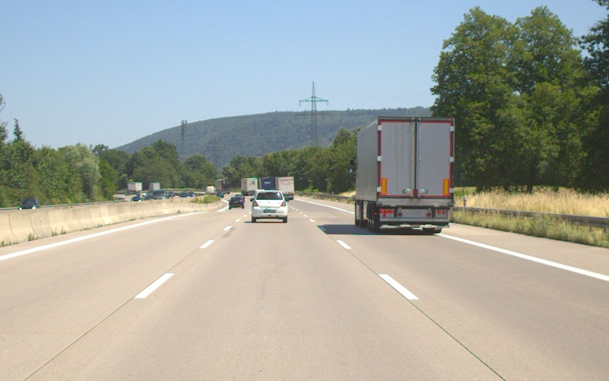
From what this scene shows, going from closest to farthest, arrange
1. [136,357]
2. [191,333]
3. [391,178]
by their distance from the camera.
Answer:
[136,357] → [191,333] → [391,178]

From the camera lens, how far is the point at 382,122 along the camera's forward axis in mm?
55116

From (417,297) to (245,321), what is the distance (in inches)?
178

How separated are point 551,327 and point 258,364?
4896 millimetres

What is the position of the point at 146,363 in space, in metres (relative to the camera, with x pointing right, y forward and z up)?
(-1.36, 12.93, -1.47)

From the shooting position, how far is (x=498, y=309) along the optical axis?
1891cm

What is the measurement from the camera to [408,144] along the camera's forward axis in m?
49.7

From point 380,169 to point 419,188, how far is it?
1433mm

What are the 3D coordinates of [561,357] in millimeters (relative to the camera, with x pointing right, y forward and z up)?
(2336, 13706, -1508)

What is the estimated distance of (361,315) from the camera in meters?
18.0

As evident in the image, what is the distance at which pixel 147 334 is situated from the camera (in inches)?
615

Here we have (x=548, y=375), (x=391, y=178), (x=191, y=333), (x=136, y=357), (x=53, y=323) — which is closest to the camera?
(x=548, y=375)

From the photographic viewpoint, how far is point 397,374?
40.3 ft

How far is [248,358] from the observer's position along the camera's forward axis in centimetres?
1341

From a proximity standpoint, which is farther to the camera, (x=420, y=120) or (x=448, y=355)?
(x=420, y=120)

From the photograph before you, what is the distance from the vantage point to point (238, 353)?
13.9 metres

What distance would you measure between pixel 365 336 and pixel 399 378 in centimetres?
342

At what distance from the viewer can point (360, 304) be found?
19678 millimetres

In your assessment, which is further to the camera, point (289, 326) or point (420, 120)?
point (420, 120)

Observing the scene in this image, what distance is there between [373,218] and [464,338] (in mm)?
44803

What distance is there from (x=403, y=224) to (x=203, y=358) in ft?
120

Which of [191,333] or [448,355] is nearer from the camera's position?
[448,355]

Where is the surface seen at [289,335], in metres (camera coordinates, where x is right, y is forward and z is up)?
(-0.16, 15.56, -1.49)
